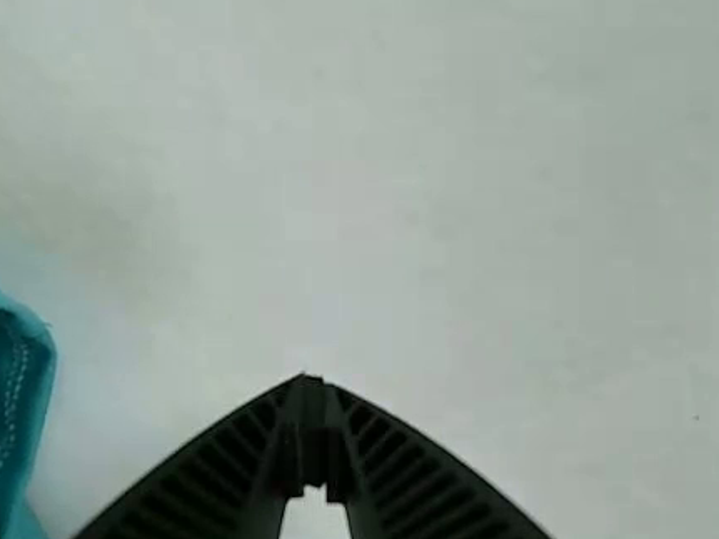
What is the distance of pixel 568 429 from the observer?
189mm

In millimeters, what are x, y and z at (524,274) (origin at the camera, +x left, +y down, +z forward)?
(-39, 1, 179)

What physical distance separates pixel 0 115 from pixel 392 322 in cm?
10.2

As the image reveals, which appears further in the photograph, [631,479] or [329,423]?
[631,479]

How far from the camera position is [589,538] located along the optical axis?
19.8 cm

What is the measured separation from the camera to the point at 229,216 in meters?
0.177

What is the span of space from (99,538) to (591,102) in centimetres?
13.3

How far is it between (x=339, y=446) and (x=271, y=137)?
0.274 feet

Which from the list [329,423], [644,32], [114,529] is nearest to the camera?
[114,529]

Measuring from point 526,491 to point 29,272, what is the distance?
5.35 inches

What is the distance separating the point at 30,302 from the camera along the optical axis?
0.606 ft

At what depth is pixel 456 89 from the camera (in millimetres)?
168

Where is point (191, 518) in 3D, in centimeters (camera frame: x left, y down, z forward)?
(2.1, 3.1, 9.3)

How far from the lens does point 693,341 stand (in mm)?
182

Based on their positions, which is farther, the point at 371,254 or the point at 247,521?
the point at 371,254

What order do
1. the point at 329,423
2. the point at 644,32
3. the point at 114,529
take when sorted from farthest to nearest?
the point at 644,32
the point at 329,423
the point at 114,529

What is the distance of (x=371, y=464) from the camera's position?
10.5 cm

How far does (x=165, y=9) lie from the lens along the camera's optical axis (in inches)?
6.52

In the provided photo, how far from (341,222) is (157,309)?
5.0cm

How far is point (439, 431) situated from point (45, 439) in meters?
0.101

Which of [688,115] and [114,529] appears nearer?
[114,529]

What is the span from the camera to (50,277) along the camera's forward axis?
0.183 m

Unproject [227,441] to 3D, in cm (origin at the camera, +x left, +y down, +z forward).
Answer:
(1.9, 2.5, 11.1)
